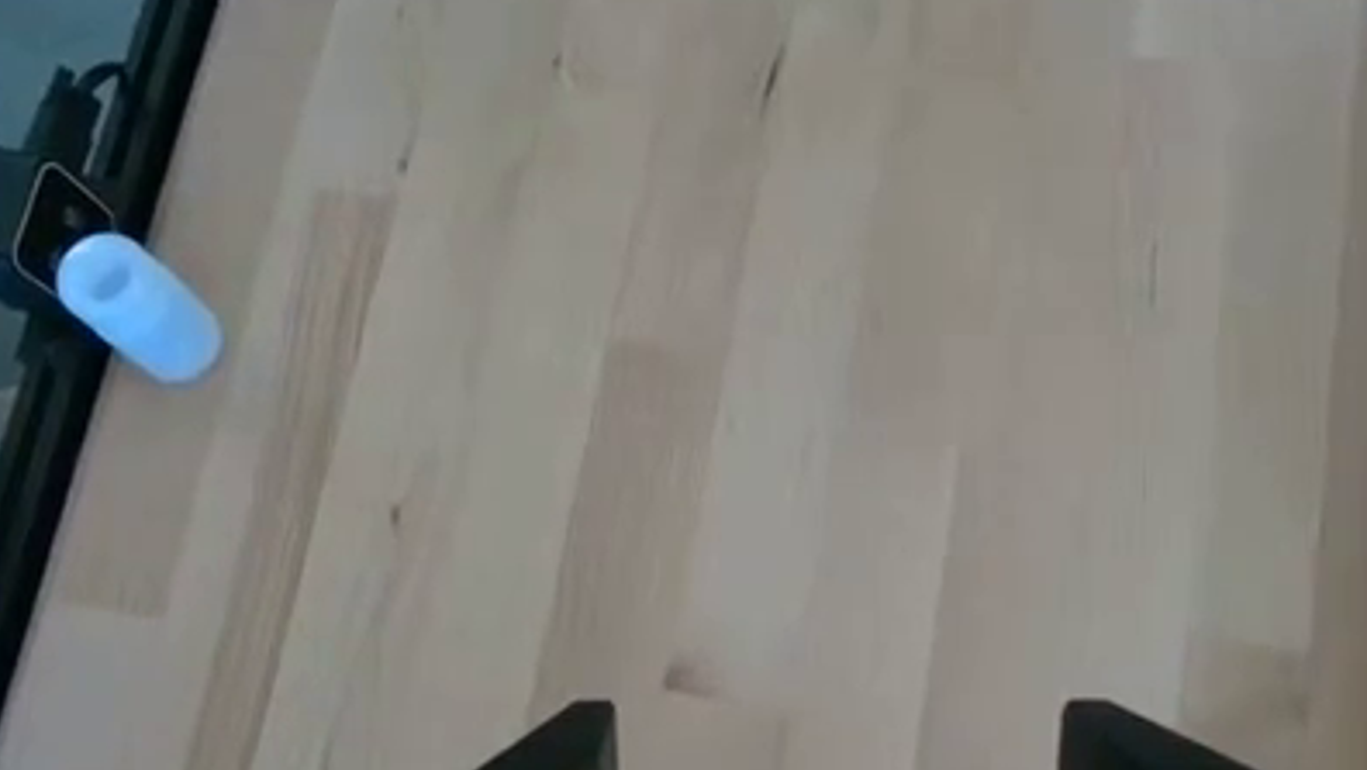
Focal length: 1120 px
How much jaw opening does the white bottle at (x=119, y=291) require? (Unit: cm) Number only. 3.4
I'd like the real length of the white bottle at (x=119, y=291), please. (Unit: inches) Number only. 2.5
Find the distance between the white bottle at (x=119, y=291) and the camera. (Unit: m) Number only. 0.377
